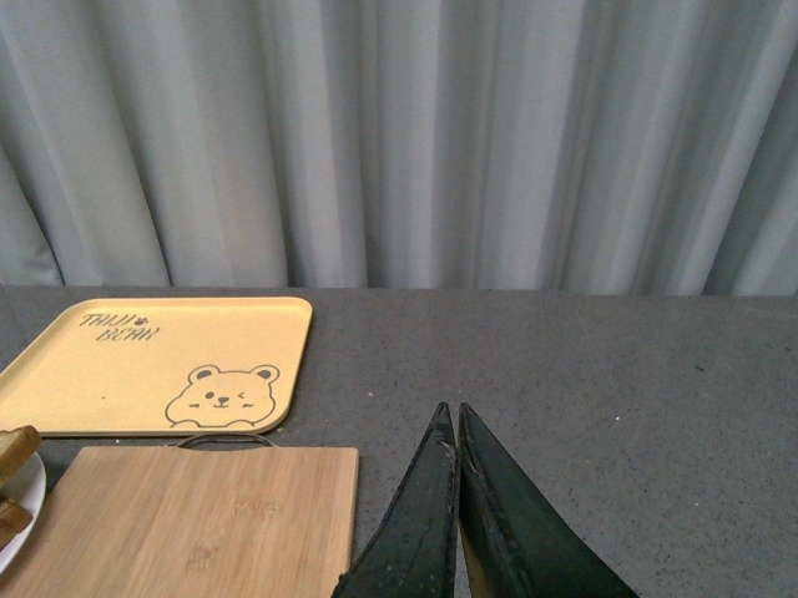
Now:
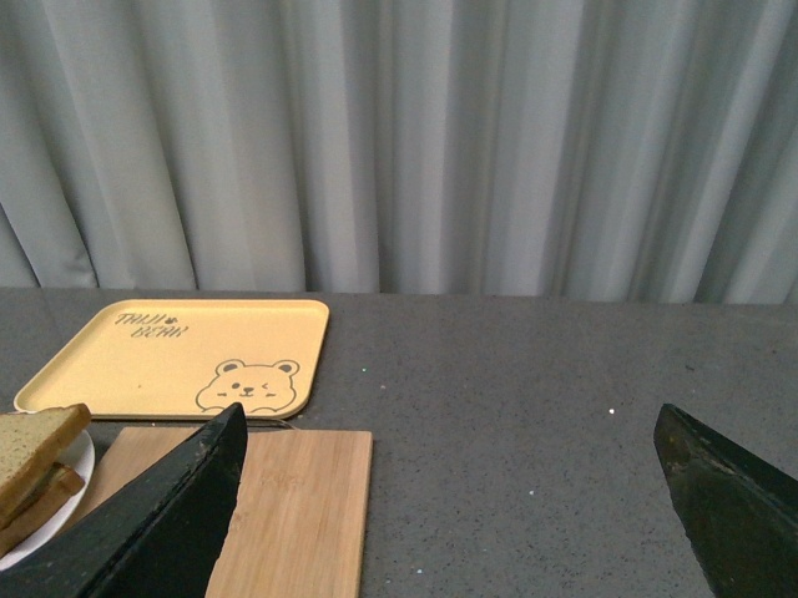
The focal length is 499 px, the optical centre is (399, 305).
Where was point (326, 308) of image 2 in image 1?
[308, 306]
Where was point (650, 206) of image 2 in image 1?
[655, 193]
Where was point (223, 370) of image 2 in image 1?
[196, 378]
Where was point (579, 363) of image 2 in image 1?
[581, 364]
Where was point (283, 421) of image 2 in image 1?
[261, 437]
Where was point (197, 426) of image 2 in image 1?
[165, 445]
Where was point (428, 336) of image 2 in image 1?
[419, 336]
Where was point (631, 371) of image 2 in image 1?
[637, 373]
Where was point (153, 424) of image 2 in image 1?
[117, 441]
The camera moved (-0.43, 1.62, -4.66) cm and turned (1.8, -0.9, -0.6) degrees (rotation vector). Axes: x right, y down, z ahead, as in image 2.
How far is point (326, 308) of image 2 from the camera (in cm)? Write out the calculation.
In image 1: (308, 306)
Lens distortion: small
Without the rotation = (308, 306) rotated by (-1.8, 0.9, 0.6) degrees = (316, 321)
Parallax in y = 321 - 308 = 13 px
Pixels from centre = 321 - 305 = 16 px
Depth = (focal length × move down - pixels from centre × move ahead) / parallax = (499 × 1.62 - 16 × (-4.66)) / 13 = (808.38 - (-74.56)) / 13 = 882.94 / 13 = 67.9 cm
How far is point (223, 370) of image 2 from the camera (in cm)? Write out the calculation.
In image 1: (196, 378)
Lens distortion: small
Without the rotation = (196, 378) rotated by (-1.8, 0.9, 0.6) degrees = (203, 391)
Parallax in y = 391 - 370 = 21 px
Pixels from centre = 391 - 305 = 86 px
Depth = (focal length × move down - pixels from centre × move ahead) / parallax = (499 × 1.62 - 86 × (-4.66)) / 21 = (808.38 - (-400.76)) / 21 = 1209.14 / 21 = 57.6 cm
